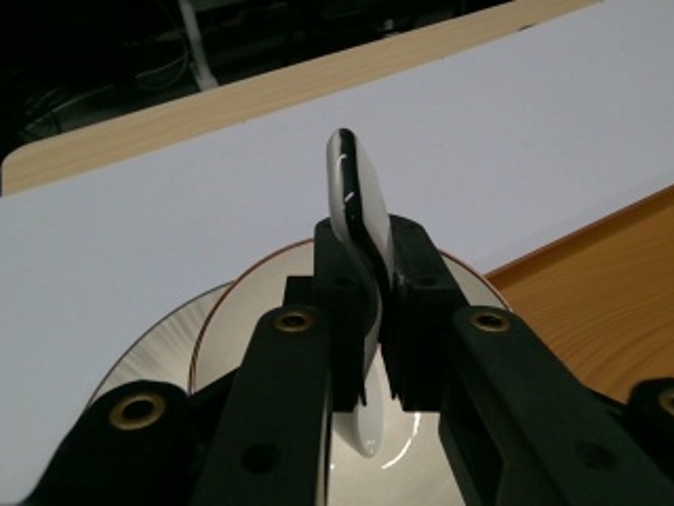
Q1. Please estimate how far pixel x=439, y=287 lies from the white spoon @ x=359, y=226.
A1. Approx. 1.9 cm.

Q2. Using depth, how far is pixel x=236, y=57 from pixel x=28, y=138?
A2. Approx. 77.1 cm.

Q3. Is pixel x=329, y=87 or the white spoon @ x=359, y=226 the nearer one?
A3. The white spoon @ x=359, y=226.

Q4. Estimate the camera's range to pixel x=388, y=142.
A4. Approx. 35.2 cm.

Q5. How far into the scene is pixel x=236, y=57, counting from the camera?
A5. Approx. 174.0 cm.

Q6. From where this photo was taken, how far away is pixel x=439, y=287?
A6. Approx. 8.1 cm.

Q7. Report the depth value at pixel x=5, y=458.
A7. Approx. 21.0 cm.

